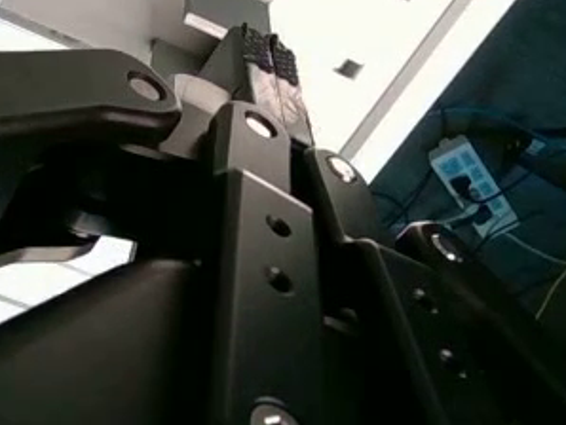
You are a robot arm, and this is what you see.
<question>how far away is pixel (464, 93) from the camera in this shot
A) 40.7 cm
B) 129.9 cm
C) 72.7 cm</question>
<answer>B</answer>
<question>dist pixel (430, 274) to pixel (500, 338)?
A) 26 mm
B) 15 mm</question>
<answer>B</answer>
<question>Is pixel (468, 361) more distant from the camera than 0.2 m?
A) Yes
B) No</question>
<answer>B</answer>
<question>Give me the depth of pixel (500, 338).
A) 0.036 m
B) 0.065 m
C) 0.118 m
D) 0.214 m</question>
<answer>C</answer>
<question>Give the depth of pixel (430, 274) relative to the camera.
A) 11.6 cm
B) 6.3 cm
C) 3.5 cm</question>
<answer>A</answer>
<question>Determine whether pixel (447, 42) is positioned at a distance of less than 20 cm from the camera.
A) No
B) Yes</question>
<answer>A</answer>
